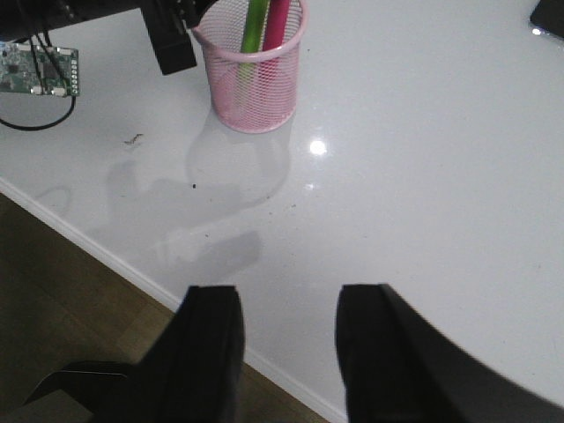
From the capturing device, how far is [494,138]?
1.316 ft

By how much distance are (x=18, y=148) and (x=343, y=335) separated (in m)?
0.392

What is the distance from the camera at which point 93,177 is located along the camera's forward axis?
0.381 metres

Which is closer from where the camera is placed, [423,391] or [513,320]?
[423,391]

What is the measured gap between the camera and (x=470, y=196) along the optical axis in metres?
0.376

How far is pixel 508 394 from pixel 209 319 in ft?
0.191

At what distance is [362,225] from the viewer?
0.364m

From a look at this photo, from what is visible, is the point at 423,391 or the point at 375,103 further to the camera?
the point at 375,103

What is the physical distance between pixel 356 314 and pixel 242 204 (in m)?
0.278

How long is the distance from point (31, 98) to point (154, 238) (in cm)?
19.5

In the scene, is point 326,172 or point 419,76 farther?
point 419,76

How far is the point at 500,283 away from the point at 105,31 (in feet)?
1.454

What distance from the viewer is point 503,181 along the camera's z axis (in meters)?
0.382

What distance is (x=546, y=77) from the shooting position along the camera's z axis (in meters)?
0.432

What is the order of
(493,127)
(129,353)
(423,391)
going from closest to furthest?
(423,391) → (493,127) → (129,353)

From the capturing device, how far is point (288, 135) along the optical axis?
1.316 ft

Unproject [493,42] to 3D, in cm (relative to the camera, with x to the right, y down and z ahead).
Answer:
(22.2, -16.3, 45.1)

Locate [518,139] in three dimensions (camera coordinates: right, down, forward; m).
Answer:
(0.219, -0.056, 0.401)

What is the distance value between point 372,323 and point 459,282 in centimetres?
27.9

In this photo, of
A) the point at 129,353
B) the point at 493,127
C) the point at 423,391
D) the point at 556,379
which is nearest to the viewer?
the point at 423,391

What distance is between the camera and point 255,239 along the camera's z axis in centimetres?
35.8

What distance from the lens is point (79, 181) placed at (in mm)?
380

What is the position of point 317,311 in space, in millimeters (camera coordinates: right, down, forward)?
(30, 84, 333)
